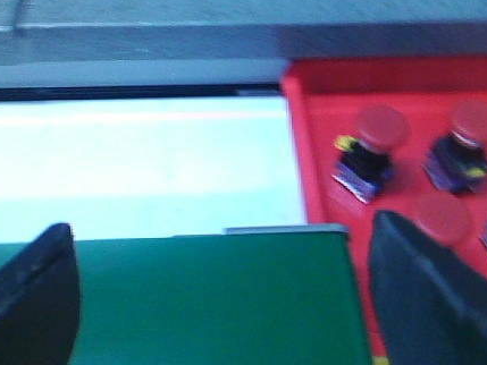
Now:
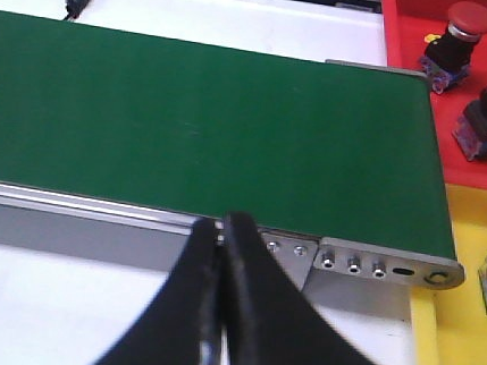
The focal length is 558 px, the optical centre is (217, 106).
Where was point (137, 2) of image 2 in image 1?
[7, 143]
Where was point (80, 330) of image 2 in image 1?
out of view
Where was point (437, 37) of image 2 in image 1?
[350, 143]
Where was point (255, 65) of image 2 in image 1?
[137, 260]
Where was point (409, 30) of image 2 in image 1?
[319, 114]
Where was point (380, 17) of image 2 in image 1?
[287, 104]
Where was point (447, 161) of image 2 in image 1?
hidden
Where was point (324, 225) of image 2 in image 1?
out of view
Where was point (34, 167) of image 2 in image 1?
out of view
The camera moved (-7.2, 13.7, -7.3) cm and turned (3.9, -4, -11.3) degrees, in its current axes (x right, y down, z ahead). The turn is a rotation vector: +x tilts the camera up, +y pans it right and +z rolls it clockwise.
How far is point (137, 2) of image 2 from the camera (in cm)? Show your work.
In image 1: (7, 143)
Lens distortion: small
With the camera's turn undone = (7, 143) rotated by (-3.9, 4, 11.3) degrees = (43, 142)
Disparity in y = 142 - 2 = 140 px
Pixels from centre = 142 - 106 = 36 px
Depth = (focal length * move down - pixels from centre * move ahead) / disparity = (558 * 13.7 - 36 * (-7.3)) / 140 = (7644.6 - (-262.8)) / 140 = 7907.4 / 140 = 56.5 cm
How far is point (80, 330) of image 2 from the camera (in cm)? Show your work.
In image 1: out of view, so can't triangulate
Depth: about 33.6 cm
